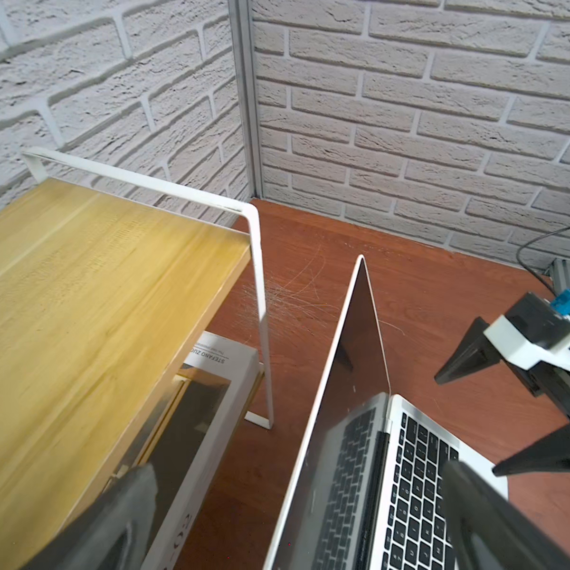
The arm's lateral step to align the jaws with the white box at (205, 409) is 89 mm to the left.
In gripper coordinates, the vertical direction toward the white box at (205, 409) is down.
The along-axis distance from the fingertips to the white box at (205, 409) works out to 157 mm.
